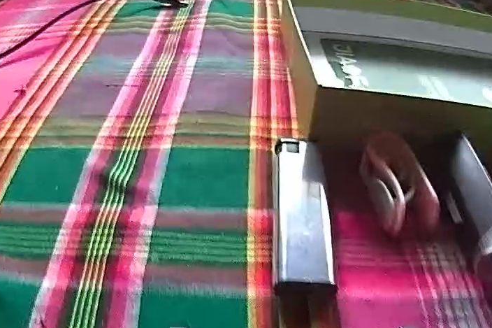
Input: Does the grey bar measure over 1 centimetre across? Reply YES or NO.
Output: YES.
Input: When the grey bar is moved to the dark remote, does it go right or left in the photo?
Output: Right.
